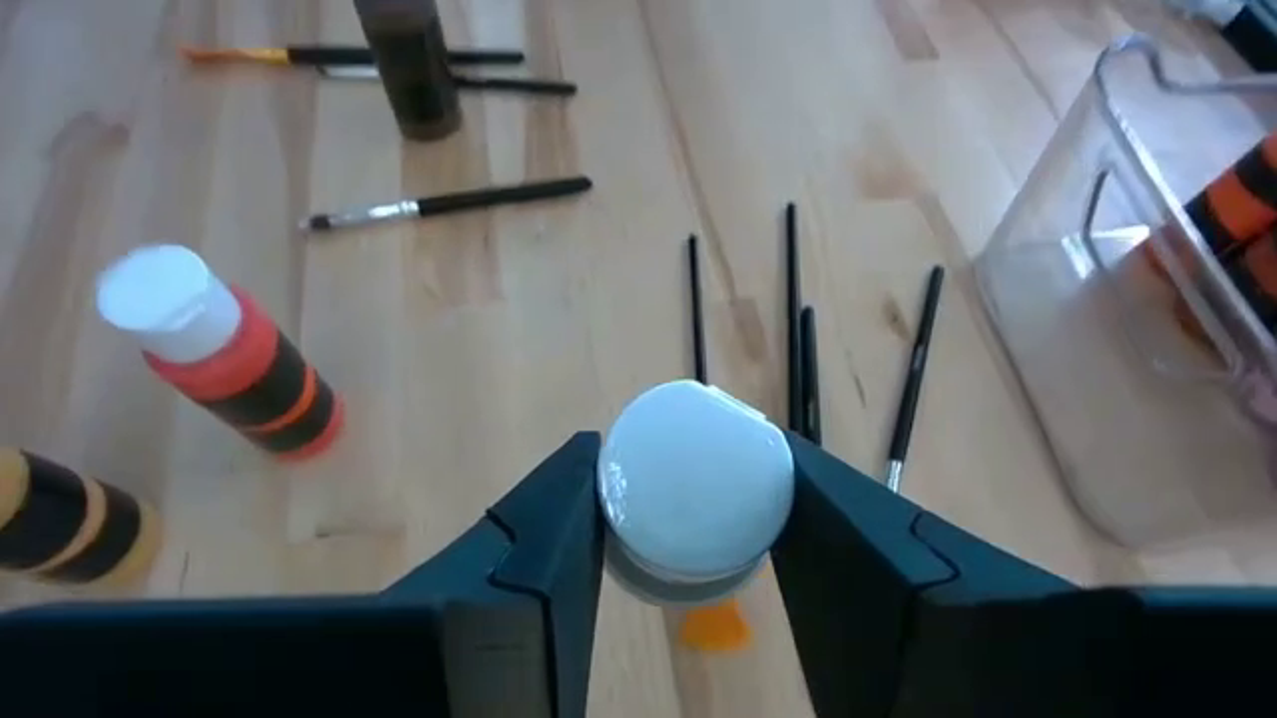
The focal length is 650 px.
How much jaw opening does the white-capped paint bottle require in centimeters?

2.6

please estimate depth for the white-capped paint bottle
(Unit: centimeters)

8.5

